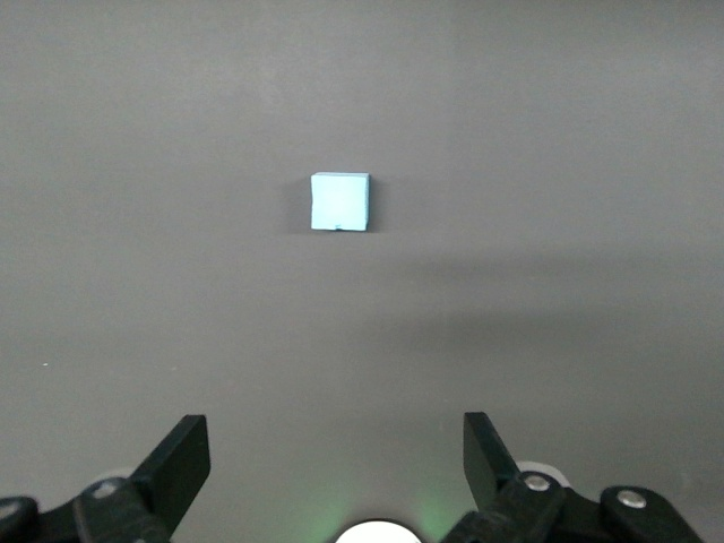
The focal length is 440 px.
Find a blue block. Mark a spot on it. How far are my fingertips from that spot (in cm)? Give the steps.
Where the fingertips would meet: at (338, 442), depth ≈ 16.4 cm
Blue block: at (341, 195), depth ≈ 50.7 cm
Forward = object depth − fingertip depth = 50.7 − 16.4 = 34.3 cm
Right of the fingertips ≈ -1.8 cm
Down from the fingertips ≈ -15.6 cm
Total distance = √(forward² + right² + down²) = √(34.3² + (-1.8)² + (-15.6)²) = 37.7 cm
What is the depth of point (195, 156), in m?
0.535
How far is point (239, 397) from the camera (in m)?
0.623
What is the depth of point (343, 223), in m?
0.519
